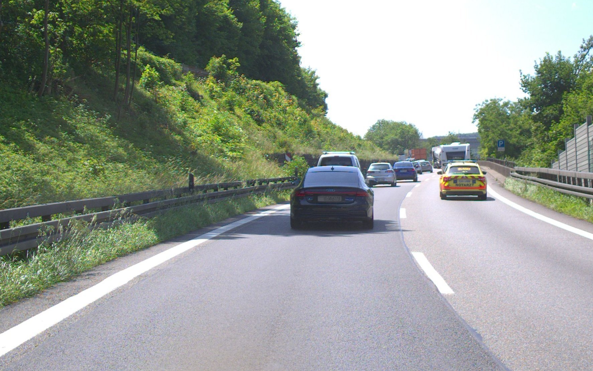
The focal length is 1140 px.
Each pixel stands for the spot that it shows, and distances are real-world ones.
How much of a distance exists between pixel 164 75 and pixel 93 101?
31.9 ft

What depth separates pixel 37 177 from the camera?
32.1 meters

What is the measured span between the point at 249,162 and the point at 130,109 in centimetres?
628

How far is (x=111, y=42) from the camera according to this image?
162 feet

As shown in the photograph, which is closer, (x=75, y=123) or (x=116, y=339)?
(x=116, y=339)

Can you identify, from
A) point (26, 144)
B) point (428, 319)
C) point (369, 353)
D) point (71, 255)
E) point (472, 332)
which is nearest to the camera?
point (369, 353)

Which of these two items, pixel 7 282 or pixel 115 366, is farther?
pixel 7 282

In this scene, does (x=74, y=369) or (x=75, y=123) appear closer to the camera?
(x=74, y=369)

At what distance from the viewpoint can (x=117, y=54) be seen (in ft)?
157

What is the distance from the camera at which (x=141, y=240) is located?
63.0 ft

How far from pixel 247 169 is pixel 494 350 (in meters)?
36.0

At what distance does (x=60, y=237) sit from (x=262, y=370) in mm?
7213

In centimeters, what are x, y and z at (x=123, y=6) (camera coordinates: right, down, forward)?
(-676, -696, 4477)

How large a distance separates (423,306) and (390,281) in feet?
7.74

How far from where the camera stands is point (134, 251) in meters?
18.4

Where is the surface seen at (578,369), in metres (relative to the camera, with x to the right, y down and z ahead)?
(2.14, 1.38, 8.69)

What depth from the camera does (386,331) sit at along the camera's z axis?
10556mm

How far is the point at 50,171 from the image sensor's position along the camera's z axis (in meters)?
34.2

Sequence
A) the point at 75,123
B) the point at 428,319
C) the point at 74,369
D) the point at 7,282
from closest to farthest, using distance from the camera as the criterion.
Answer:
the point at 74,369
the point at 428,319
the point at 7,282
the point at 75,123

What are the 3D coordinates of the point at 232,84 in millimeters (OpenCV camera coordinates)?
(-3817, -5942, 67815)

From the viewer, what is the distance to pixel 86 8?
44.9m

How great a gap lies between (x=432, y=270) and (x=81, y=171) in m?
21.7

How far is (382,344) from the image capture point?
9.66 m
